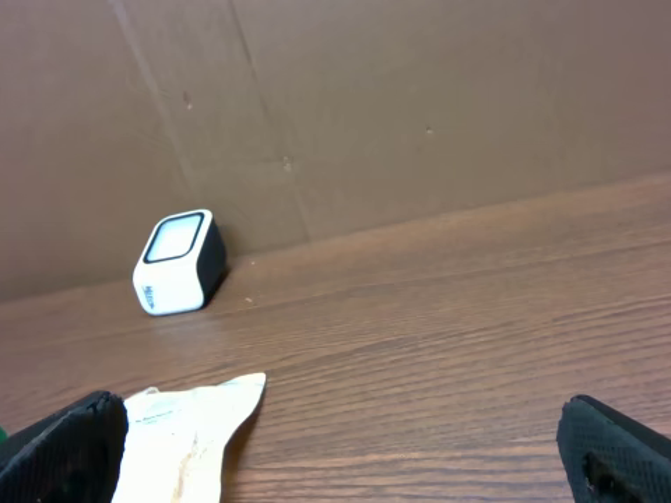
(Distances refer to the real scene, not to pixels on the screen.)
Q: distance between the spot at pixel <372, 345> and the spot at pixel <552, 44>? About 15.6 inches
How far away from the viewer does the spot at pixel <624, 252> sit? About 16.6 inches
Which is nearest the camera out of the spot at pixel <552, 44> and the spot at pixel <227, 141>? The spot at pixel <552, 44>
